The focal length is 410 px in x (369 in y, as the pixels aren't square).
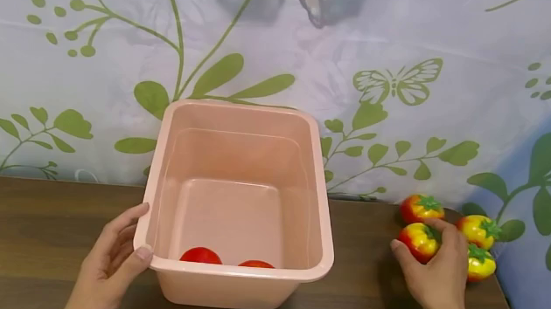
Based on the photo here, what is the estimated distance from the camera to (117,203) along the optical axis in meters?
0.710

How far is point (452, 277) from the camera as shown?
1.774 feet

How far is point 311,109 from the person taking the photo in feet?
2.144

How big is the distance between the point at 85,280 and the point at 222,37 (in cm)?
37.4

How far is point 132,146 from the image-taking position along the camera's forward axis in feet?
2.174

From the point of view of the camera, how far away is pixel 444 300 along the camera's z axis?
51.0cm

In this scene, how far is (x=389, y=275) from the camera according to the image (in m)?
0.661

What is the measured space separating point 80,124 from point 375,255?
52.4cm

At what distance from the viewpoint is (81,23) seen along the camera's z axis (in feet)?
1.594

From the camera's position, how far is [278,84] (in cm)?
64.3

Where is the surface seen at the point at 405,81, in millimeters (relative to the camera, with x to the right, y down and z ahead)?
(177, -108, 615)

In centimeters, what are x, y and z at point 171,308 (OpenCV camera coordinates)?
(-14.9, 24.5, 55.1)

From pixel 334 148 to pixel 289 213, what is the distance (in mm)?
143

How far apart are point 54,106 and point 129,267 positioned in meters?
0.312

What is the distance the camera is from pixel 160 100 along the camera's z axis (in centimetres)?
62.2

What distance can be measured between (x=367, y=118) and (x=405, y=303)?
0.325 meters

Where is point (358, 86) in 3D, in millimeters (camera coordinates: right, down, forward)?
(114, -102, 617)
